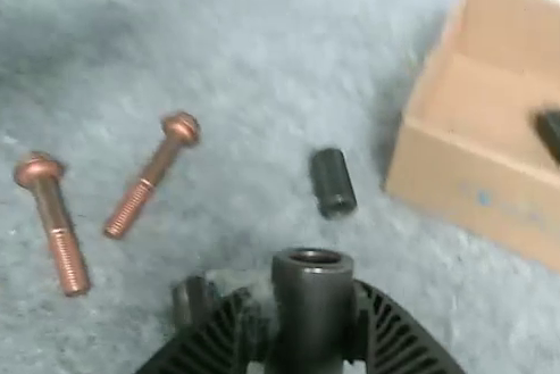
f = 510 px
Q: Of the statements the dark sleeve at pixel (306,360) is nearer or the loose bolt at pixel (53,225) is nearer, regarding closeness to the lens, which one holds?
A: the dark sleeve is nearer
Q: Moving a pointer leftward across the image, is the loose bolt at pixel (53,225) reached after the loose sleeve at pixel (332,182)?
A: yes
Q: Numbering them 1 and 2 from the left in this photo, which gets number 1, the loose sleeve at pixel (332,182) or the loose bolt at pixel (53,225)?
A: the loose bolt
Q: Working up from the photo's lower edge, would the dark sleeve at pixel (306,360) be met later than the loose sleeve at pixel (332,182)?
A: no
